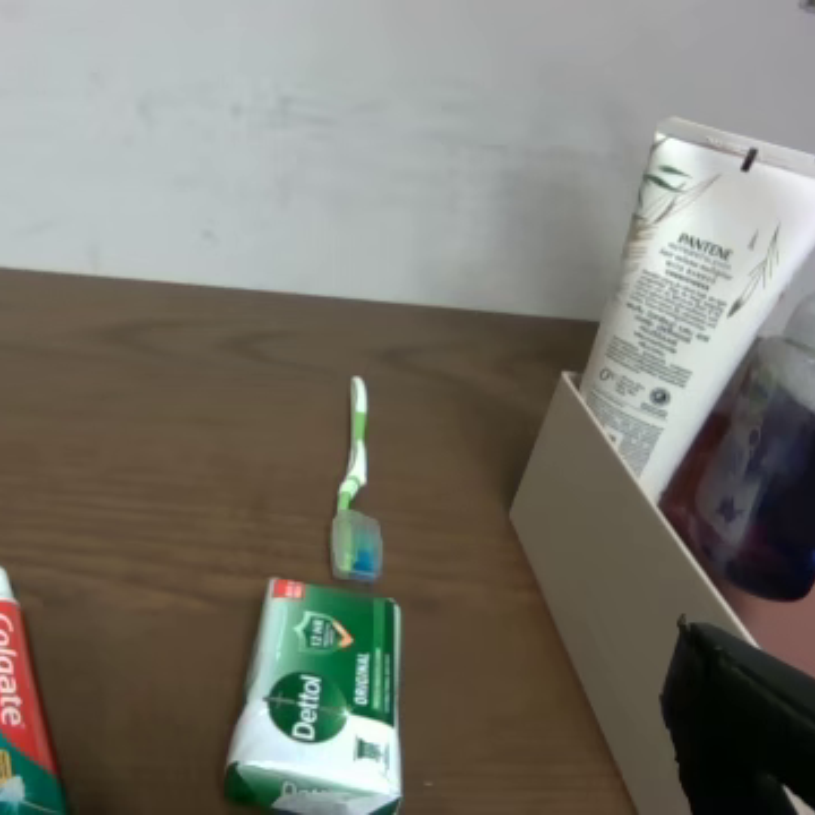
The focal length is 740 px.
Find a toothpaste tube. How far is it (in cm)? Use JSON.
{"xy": [12, 755], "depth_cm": 23.5}
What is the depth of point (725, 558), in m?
0.331
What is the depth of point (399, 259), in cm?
61.9
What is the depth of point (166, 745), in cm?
26.3
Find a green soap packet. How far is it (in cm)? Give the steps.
Location: (313, 761)
Edges: (246, 688), (397, 717)
Size in the image = √((397 - 246)² + (717 - 688)²) = 154 px
Real size ≈ 5.3 cm
Depth = focal length · real size / size in the image = 740 · 5.3 / 154 = 25.5 cm
